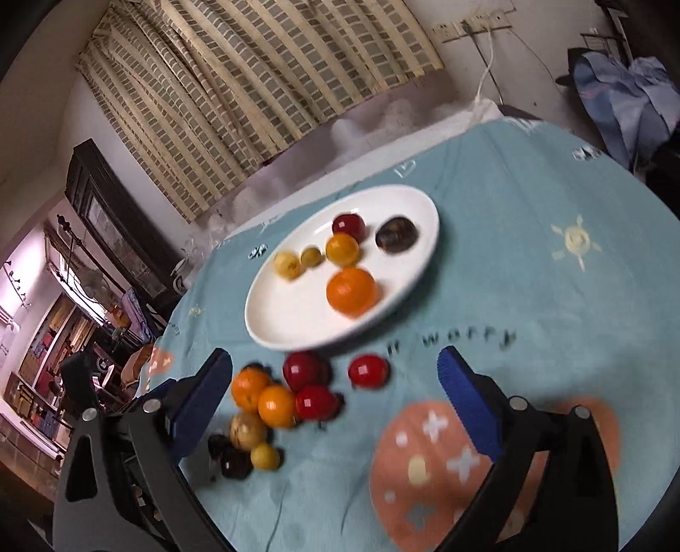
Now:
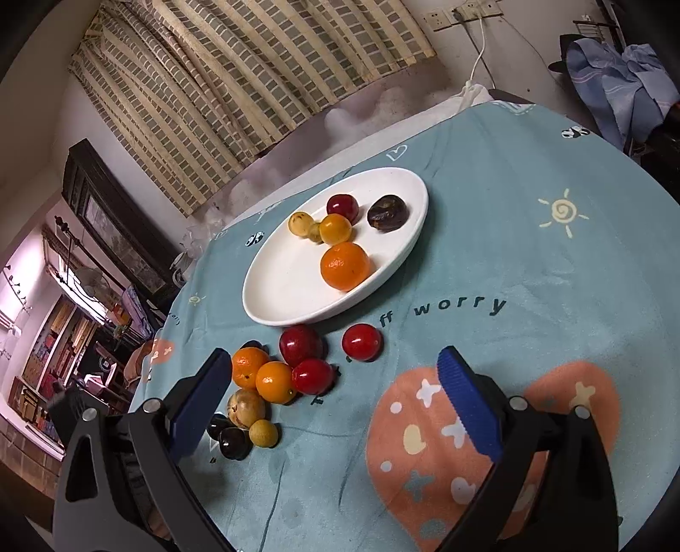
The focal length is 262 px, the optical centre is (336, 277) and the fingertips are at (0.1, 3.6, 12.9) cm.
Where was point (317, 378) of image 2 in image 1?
[321, 405]
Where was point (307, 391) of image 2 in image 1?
[310, 418]
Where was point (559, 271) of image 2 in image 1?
[571, 305]
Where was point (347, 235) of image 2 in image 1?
[354, 255]
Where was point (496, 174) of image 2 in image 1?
[508, 198]
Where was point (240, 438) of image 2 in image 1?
[241, 460]
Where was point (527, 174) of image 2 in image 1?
[539, 199]
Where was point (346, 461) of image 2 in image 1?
[349, 490]
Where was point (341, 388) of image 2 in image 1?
[346, 417]
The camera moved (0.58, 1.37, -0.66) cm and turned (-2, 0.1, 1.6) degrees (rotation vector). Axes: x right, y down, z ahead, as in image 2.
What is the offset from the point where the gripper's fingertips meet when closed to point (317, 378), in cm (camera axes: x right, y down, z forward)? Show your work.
Same point in image 1: (321, 405)
Lens distortion: too large to triangulate
Depth by eye ≈ 18.7 cm
Right of the camera ≈ -1.5 cm
Down from the camera ≈ 7.6 cm
From the fingertips = (right, down, depth) − fingertips = (-1.5, 7.6, 18.7) − (0.1, 3.6, 12.9) = (-1.6, 4.0, 5.8) cm
Between the fingers? no
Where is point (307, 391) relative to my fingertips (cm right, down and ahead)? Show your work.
Same point in image 1: (310, 418)
Lens distortion: too large to triangulate
Depth by eye ≈ 18.8 cm
Right of the camera ≈ -2.3 cm
Down from the camera ≈ 8.9 cm
From the fingertips = (right, down, depth) − fingertips = (-2.3, 8.9, 18.8) − (0.1, 3.6, 12.9) = (-2.4, 5.3, 5.9) cm
Between the fingers? no
